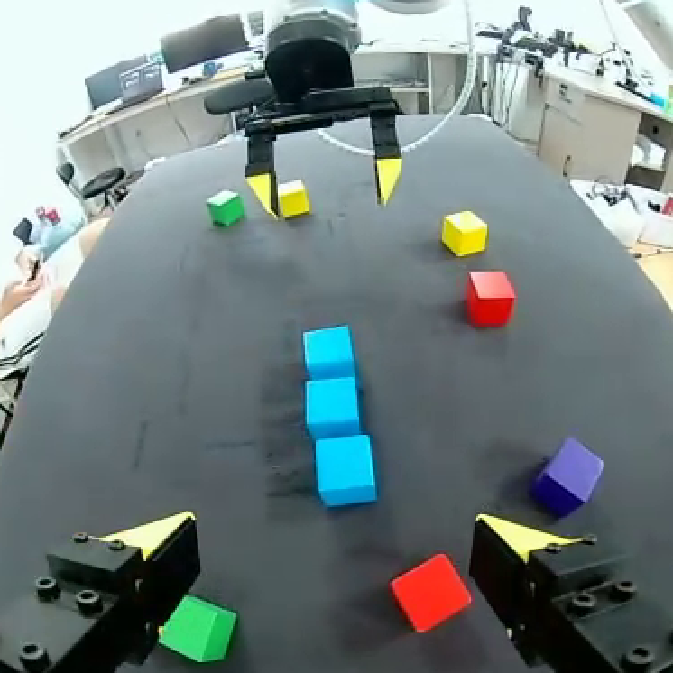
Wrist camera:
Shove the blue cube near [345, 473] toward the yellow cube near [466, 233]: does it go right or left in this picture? right
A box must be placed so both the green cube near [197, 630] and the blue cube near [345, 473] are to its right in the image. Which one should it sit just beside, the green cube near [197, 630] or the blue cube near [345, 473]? the green cube
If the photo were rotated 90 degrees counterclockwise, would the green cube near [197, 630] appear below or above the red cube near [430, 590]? below
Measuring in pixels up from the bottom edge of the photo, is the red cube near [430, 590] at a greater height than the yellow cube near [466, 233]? no
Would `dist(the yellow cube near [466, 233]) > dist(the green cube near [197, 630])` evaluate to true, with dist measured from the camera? yes
